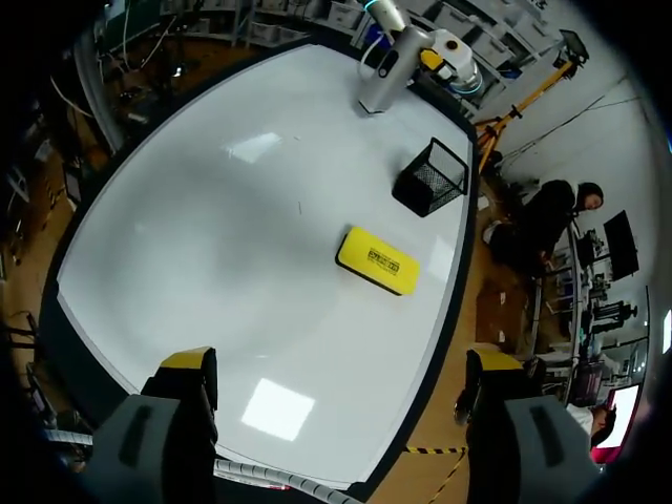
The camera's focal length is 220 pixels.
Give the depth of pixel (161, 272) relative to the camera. 0.203 m.
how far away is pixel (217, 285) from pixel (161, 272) 0.081 m.
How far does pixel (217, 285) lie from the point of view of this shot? 0.226 m.
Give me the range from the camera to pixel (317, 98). 0.359 m.
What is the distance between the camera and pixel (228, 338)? 0.215 m.
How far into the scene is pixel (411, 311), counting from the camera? 0.299 m.
